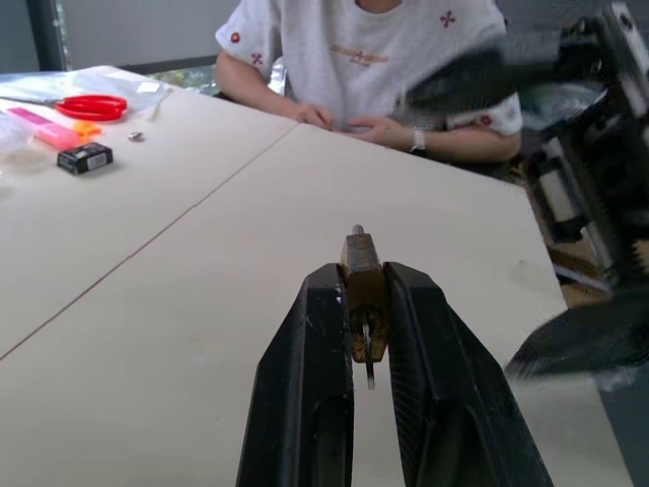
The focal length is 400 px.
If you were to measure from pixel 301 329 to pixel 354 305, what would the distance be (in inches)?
0.89

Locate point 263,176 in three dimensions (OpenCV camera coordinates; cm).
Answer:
(-6.9, -8.0, 45.1)

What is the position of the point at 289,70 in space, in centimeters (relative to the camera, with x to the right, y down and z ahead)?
(-6.8, -34.3, 77.1)

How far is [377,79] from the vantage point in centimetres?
75.1

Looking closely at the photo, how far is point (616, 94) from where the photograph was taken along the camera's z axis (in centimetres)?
12.9

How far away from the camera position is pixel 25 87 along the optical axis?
0.495 meters

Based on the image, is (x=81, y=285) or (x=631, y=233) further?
(x=81, y=285)

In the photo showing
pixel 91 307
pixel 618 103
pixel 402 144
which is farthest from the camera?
pixel 402 144

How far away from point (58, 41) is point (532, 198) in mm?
808

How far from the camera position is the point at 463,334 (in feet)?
0.236

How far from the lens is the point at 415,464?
0.212 ft

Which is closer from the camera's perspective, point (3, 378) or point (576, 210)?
point (576, 210)

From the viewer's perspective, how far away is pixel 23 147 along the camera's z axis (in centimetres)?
37.9

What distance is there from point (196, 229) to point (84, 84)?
352 millimetres

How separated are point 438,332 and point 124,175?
0.407 meters

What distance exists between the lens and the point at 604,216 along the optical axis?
0.136 m

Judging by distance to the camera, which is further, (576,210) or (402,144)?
(402,144)

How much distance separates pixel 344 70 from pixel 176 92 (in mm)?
315

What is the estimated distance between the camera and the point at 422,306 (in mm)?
74

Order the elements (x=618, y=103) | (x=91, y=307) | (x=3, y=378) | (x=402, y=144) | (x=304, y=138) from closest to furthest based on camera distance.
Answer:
(x=618, y=103) → (x=3, y=378) → (x=91, y=307) → (x=304, y=138) → (x=402, y=144)

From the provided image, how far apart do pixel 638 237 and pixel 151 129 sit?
1.658ft

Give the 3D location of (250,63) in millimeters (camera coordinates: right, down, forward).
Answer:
(-145, -360, 777)

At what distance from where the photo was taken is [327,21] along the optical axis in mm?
722
